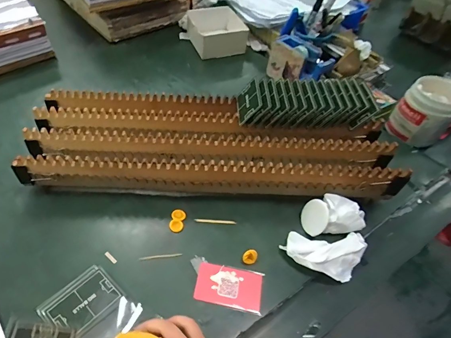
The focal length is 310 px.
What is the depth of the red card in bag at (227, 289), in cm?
42.1
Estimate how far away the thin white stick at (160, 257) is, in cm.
44.9
